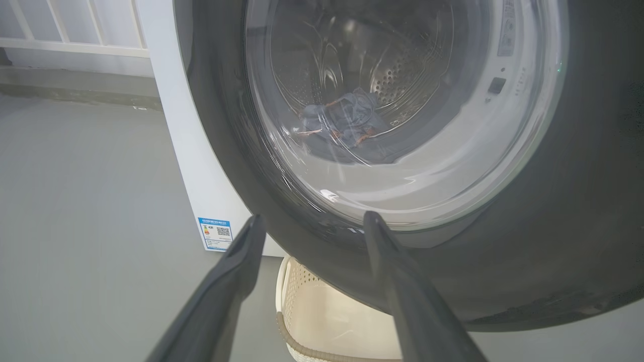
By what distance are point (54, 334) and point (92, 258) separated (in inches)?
6.23

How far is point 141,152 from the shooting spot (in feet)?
2.75

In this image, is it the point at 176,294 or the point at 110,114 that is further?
the point at 110,114

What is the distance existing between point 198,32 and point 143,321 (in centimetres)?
50.5

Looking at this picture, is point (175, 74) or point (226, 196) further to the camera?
point (226, 196)

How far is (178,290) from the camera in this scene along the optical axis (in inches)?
19.62

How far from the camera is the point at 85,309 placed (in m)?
0.44

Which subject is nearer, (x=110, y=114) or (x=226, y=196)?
(x=226, y=196)

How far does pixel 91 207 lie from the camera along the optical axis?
2.069 ft

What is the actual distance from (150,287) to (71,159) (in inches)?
23.27

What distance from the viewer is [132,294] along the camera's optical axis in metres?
0.48

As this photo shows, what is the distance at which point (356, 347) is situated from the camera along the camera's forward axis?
46.3 centimetres

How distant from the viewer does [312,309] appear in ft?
1.68

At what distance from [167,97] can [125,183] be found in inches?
21.04

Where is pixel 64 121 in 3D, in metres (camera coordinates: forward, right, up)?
(0.913, -1.002, 0.212)

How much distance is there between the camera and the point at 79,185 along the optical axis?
0.68 meters

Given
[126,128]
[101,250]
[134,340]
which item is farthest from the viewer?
[126,128]

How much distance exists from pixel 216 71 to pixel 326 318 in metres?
0.49

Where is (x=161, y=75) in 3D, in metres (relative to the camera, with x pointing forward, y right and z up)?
(0.329, -0.218, 0.137)

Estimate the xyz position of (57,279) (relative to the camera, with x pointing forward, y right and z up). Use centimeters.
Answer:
(47.7, -54.2, -21.4)

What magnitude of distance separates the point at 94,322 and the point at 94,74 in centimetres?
113.5

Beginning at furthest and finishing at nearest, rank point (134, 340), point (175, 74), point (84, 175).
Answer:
1. point (84, 175)
2. point (134, 340)
3. point (175, 74)

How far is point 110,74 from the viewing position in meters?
1.08
